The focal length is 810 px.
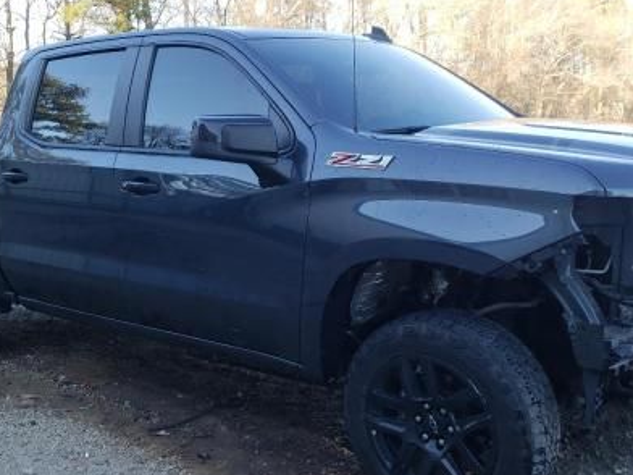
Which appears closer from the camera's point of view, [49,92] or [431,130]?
[431,130]

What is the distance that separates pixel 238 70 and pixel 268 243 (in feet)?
2.62

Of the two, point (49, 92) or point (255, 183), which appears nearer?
point (255, 183)

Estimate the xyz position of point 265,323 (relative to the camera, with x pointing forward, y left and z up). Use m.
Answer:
(3.41, 0.21, -0.36)

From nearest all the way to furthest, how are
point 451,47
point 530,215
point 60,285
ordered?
point 530,215 < point 60,285 < point 451,47

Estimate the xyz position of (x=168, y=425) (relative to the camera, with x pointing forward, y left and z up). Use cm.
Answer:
(406, 75, -95)

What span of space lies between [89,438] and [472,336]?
2.06m

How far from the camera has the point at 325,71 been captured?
11.9 feet

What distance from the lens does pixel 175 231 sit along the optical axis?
3.68 m

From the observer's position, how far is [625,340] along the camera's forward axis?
9.04ft

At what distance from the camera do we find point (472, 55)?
31213 millimetres

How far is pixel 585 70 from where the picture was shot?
34.0 metres

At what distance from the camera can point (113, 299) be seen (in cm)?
405

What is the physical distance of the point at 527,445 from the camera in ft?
9.00

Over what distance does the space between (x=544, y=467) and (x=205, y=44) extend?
2.31 metres

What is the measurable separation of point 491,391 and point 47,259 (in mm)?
2593

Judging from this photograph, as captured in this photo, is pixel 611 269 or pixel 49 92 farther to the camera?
pixel 49 92

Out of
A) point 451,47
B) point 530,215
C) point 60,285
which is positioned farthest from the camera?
point 451,47

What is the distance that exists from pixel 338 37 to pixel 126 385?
7.39ft

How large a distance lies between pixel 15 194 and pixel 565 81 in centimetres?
3185

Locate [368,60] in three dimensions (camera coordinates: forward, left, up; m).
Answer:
(3.94, -0.25, 0.84)

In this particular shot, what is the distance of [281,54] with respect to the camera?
3.62 metres

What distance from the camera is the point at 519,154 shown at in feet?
9.03
